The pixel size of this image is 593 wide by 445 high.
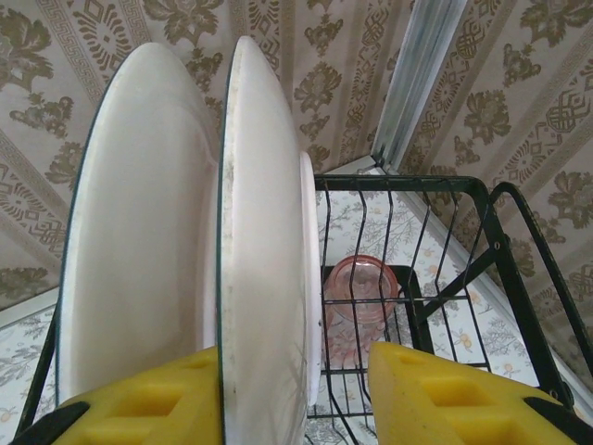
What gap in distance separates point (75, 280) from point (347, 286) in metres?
0.259

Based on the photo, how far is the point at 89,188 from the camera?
0.082 metres

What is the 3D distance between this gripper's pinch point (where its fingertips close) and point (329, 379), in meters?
0.318

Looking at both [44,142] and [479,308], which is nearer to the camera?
[44,142]

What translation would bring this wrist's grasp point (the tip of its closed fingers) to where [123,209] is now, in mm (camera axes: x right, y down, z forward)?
(-47, -39, 1)

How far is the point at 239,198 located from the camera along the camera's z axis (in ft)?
0.249

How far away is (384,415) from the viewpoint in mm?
79

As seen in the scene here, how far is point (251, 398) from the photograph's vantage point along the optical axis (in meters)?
0.075

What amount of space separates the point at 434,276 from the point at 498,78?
0.259 metres

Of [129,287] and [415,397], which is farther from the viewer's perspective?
[129,287]

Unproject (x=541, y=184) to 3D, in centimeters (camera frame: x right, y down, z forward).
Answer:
(28.0, -4.4, 41.4)

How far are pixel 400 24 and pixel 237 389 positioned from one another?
0.479m

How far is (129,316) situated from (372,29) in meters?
0.436

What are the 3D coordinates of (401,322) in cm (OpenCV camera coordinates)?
(13.1, 12.8, 46.2)

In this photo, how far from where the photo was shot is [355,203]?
1.829ft

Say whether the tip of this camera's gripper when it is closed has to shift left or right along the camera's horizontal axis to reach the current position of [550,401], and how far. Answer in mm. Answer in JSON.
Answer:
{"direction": "right", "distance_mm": 42}

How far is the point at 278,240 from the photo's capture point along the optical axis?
9.1cm

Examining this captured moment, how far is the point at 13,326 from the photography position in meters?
0.438

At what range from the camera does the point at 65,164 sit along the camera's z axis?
14.08 inches

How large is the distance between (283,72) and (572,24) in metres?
0.278

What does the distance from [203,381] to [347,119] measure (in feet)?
1.663

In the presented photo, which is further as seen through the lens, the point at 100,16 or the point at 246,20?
the point at 246,20

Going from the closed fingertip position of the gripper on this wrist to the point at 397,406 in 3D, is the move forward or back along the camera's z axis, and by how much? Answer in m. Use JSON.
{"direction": "back", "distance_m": 0.025}

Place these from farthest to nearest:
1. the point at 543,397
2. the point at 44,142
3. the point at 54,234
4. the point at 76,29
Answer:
1. the point at 54,234
2. the point at 44,142
3. the point at 76,29
4. the point at 543,397

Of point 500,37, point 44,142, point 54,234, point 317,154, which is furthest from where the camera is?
point 317,154

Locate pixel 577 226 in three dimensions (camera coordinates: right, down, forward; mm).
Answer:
(309, 5, 396)

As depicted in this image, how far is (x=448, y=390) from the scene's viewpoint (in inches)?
2.84
